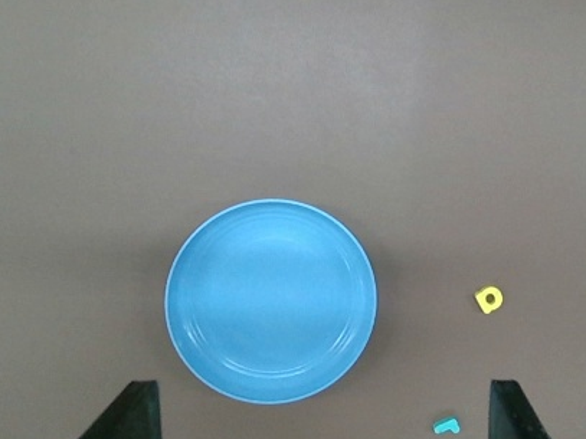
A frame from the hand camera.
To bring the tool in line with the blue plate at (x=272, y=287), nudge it left.
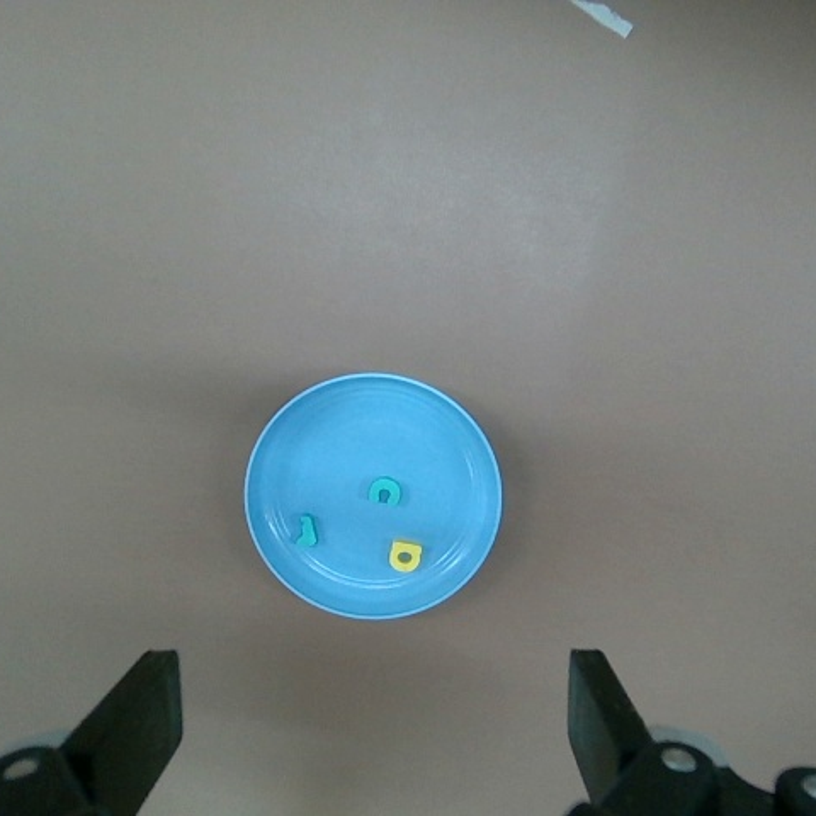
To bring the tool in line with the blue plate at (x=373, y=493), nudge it left.
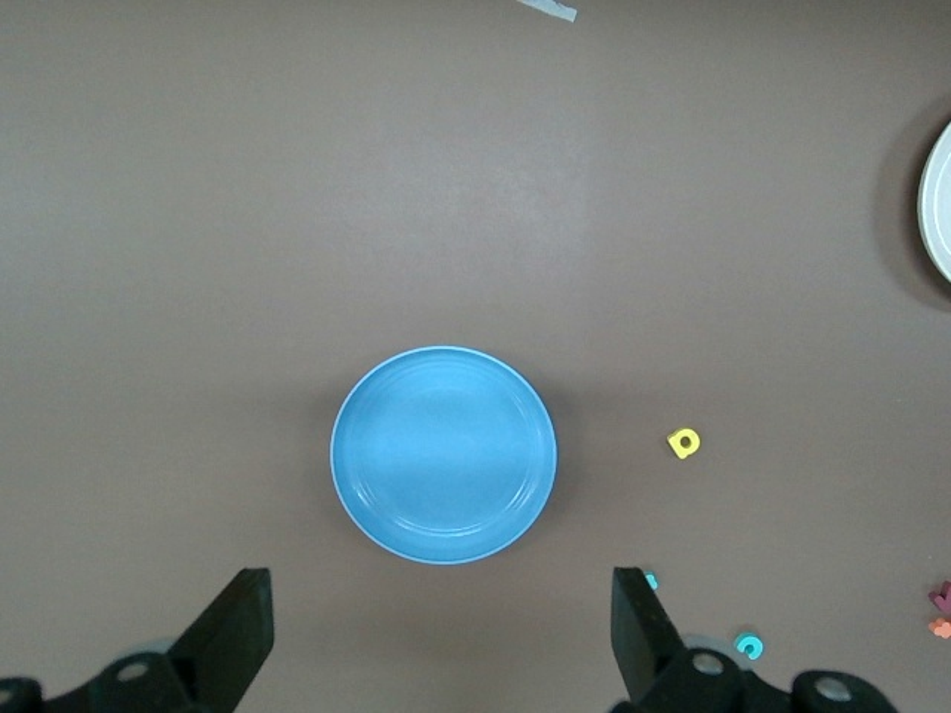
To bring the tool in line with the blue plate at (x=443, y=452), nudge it left.
